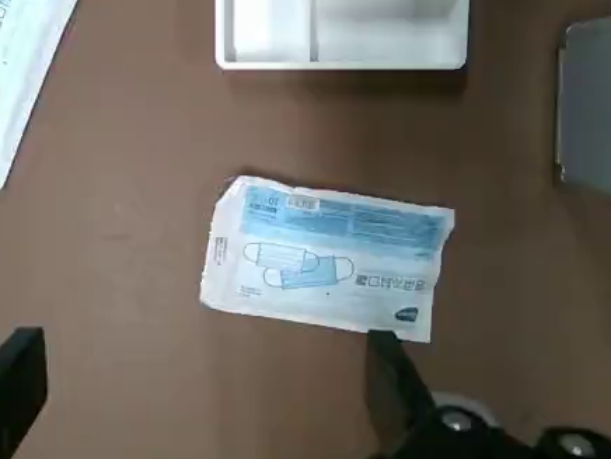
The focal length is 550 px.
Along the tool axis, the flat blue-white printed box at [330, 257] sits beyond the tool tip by 38.8 cm.
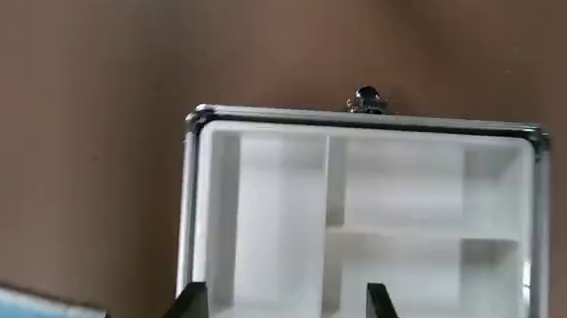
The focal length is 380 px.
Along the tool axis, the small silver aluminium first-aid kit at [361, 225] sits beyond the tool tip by 13.3 cm.
